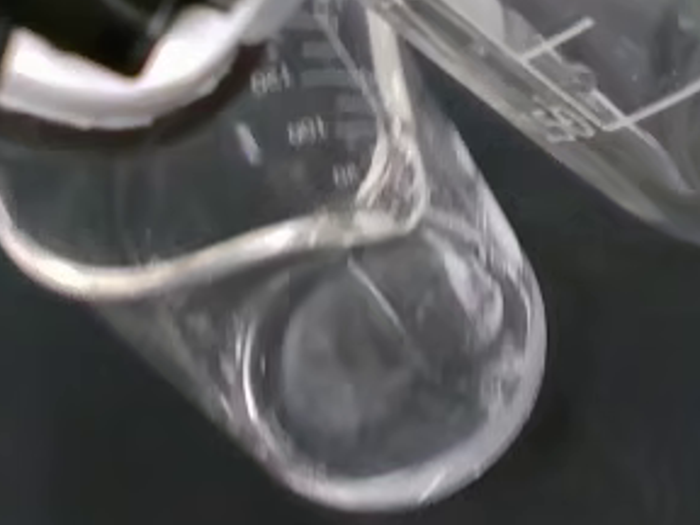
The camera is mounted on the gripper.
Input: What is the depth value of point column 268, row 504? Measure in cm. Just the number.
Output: 29.1
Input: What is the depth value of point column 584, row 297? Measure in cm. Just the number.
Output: 29.0
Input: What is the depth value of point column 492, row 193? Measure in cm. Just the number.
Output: 30.8
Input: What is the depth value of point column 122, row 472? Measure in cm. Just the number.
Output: 30.7
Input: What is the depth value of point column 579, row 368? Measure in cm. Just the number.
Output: 28.3
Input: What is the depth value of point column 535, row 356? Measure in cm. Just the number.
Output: 28.3
